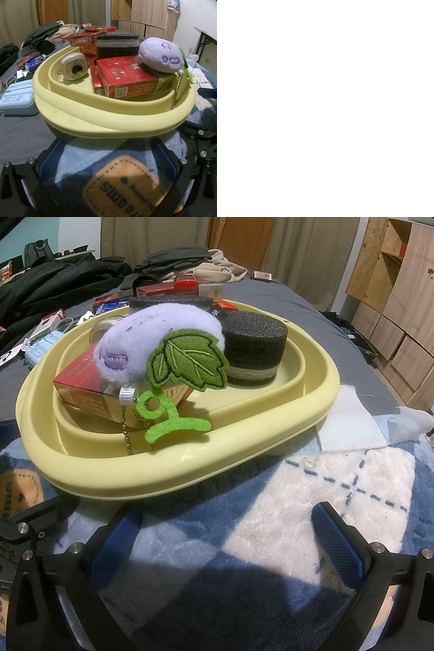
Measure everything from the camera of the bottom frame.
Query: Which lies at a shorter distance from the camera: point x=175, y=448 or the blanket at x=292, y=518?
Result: point x=175, y=448
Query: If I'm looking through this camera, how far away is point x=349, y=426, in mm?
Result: 141 mm
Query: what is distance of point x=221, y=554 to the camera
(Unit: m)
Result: 0.090 m
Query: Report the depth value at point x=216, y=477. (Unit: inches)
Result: 4.6 in
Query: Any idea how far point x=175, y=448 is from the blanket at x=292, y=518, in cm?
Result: 7.4 cm
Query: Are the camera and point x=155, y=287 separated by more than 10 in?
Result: no
